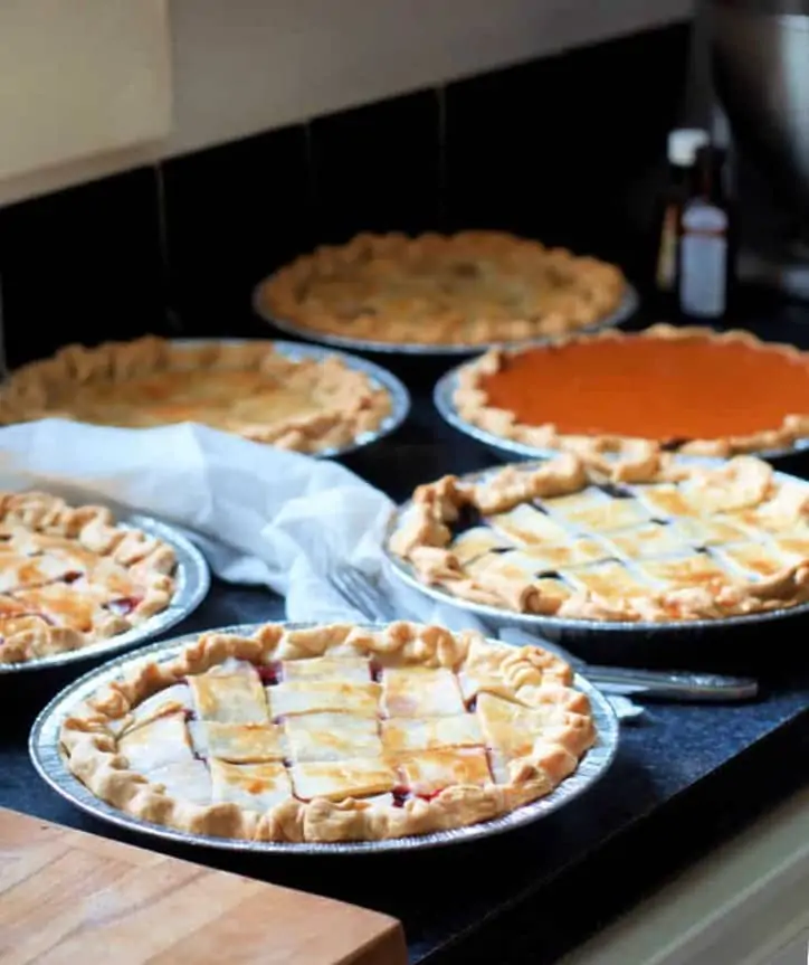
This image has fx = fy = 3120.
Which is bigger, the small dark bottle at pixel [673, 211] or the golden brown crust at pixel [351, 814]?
The golden brown crust.

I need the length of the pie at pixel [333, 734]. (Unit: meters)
0.23 m.

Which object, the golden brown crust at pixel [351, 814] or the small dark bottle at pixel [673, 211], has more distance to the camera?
The small dark bottle.

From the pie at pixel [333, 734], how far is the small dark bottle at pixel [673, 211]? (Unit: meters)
0.75 m.

